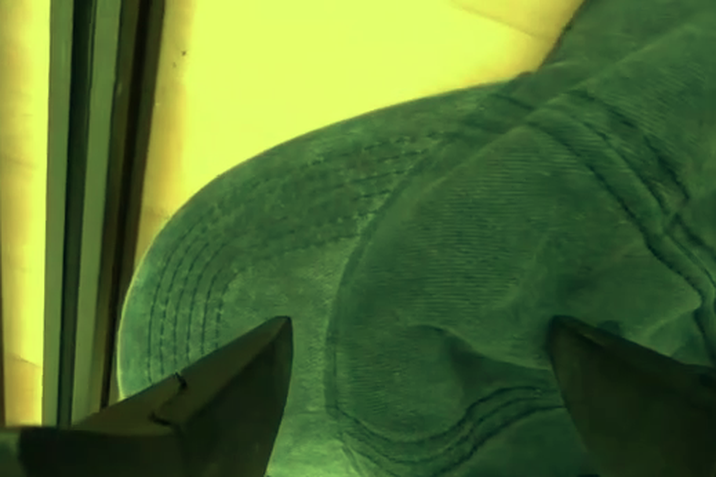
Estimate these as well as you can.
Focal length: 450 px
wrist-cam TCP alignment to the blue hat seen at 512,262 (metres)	right: 0.022, then up: 0.017
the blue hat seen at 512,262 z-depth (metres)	0.105
